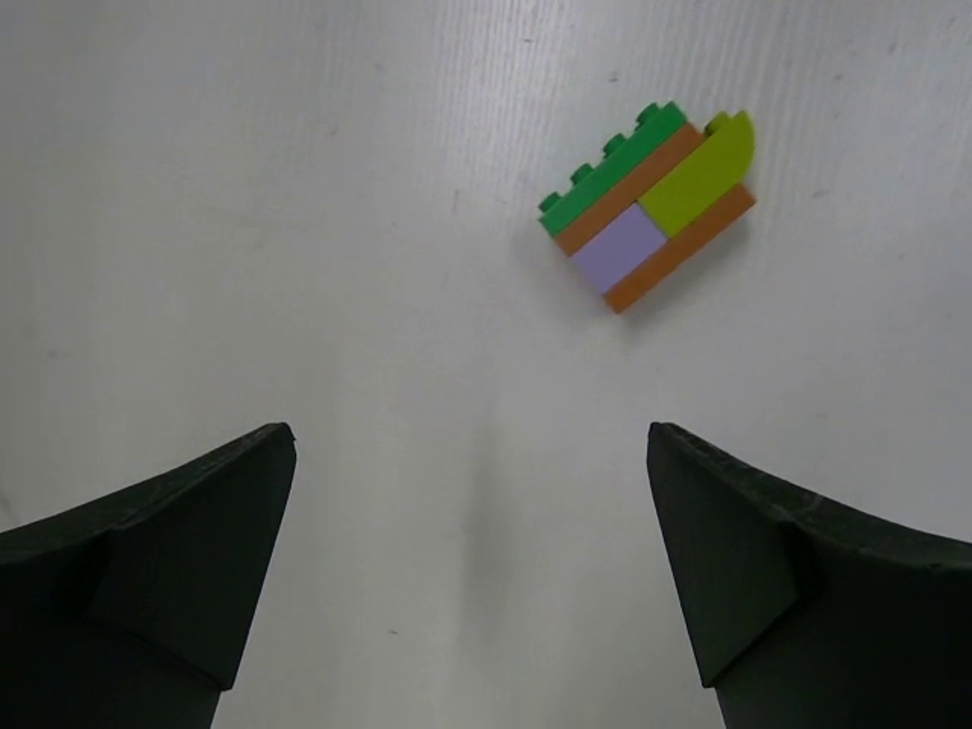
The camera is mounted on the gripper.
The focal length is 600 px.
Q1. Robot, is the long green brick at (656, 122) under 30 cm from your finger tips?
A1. yes

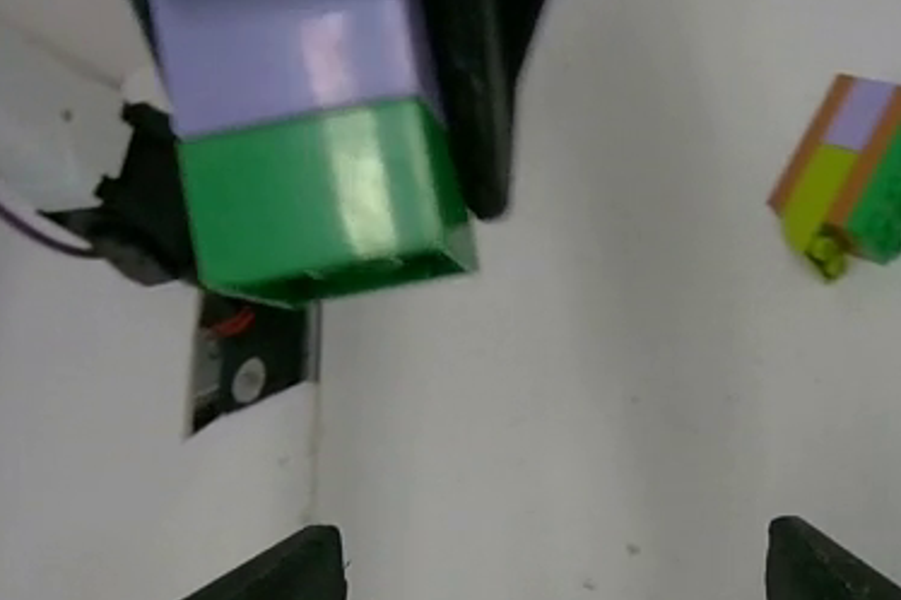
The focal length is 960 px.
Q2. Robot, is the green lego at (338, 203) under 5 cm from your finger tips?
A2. no

